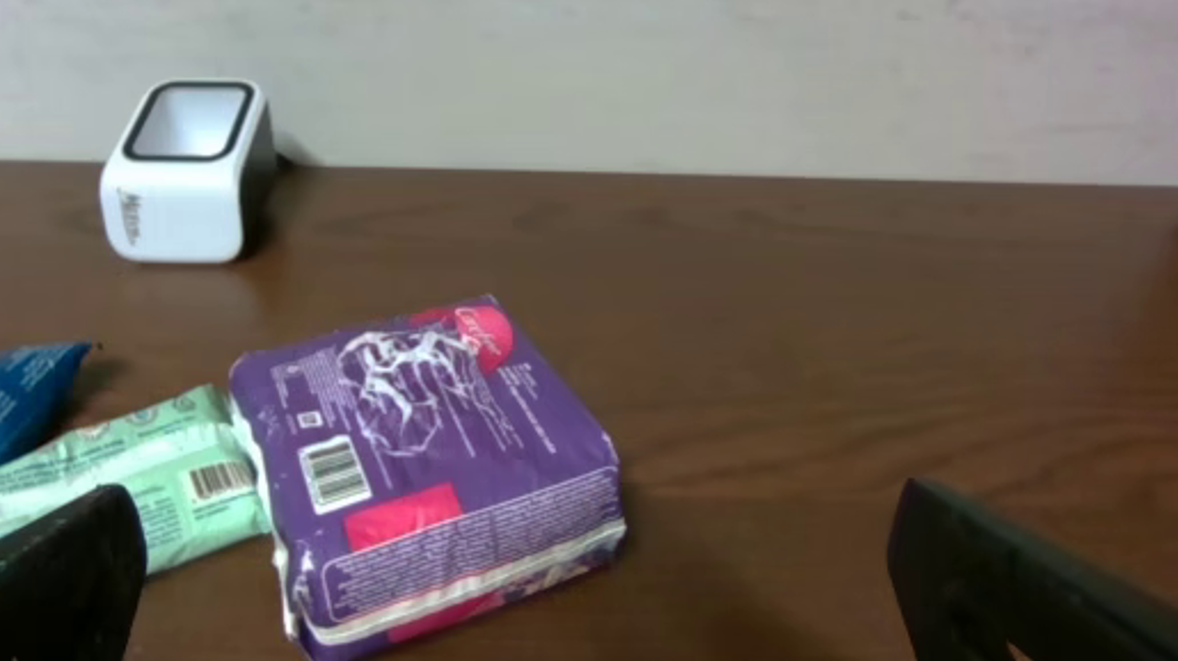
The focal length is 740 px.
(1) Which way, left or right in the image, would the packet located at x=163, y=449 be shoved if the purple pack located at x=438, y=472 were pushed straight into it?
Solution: left
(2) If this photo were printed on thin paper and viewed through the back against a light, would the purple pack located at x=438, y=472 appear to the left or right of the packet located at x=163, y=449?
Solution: left
